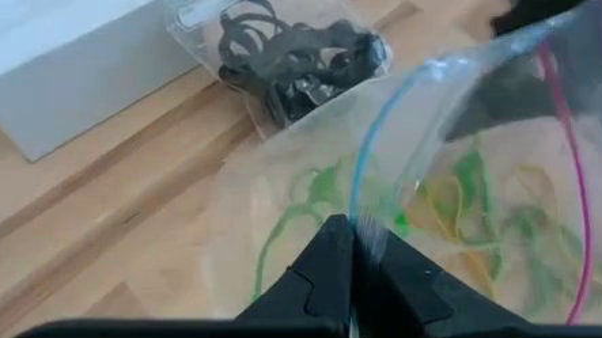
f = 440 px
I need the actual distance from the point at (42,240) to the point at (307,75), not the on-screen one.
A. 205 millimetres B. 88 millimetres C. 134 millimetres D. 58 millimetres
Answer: A
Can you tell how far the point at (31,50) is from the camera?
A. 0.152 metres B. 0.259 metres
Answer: B
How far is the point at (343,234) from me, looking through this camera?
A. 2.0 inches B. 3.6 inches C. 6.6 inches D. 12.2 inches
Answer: B
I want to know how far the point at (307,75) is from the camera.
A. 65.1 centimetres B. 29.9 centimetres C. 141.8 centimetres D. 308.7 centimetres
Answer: B
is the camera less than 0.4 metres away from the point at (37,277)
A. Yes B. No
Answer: A
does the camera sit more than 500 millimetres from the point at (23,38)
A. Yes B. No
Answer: B
